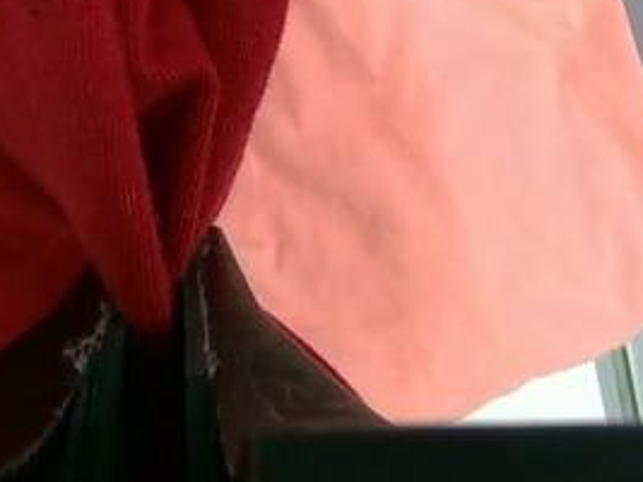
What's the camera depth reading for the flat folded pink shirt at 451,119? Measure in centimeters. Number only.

28.1

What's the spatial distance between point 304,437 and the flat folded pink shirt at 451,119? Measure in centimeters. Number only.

25.3

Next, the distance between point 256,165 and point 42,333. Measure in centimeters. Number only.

15.6

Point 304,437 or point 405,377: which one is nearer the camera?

point 304,437

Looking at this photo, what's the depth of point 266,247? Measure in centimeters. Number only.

25.3

